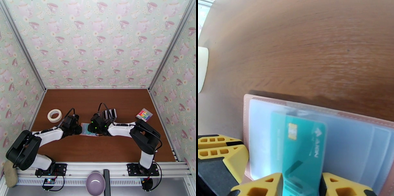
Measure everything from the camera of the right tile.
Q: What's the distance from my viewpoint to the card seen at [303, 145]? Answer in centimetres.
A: 8.6 centimetres
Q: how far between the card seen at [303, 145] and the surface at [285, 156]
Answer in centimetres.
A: 2.2 centimetres
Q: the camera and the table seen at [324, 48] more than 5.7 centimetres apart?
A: Yes
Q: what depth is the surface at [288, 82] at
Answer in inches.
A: 4.6 inches
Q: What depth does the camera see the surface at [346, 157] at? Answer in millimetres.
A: 85 millimetres
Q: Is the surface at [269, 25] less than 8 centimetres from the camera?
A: No
